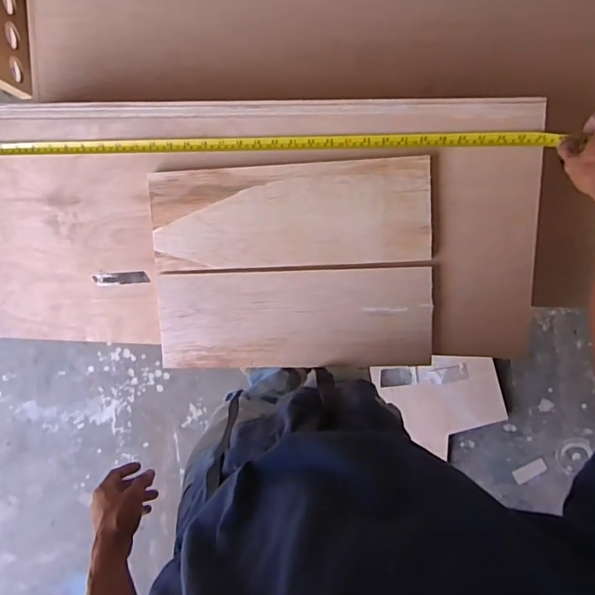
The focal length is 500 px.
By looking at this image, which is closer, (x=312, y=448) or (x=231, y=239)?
(x=312, y=448)

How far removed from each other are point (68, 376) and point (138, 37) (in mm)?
1023

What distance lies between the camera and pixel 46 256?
756 millimetres

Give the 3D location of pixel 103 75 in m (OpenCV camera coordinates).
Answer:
(-0.331, -0.380, 0.856)

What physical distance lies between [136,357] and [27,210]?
775 millimetres

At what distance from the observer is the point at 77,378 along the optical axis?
1470mm

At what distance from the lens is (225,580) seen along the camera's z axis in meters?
0.377

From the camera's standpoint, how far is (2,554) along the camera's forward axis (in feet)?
5.078

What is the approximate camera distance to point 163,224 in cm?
71.4

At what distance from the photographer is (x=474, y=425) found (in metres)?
1.331

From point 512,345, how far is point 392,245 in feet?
0.722

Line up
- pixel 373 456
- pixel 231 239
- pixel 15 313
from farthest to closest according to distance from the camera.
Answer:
pixel 15 313 > pixel 231 239 > pixel 373 456

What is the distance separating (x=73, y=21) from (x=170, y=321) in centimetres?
52.7

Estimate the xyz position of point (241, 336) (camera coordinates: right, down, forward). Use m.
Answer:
(-0.079, 0.055, 0.718)

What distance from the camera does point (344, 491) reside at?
0.406m

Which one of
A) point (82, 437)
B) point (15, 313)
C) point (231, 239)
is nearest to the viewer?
point (231, 239)

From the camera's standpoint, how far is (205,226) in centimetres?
69.9

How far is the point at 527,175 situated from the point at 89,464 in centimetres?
141.0

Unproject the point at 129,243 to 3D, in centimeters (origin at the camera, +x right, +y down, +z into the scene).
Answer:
(-24.6, -7.9, 73.4)

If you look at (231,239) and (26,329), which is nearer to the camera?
(231,239)

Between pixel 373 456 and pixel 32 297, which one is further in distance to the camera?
pixel 32 297

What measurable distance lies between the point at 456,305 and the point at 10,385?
53.77 inches

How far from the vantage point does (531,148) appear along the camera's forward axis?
0.659 meters
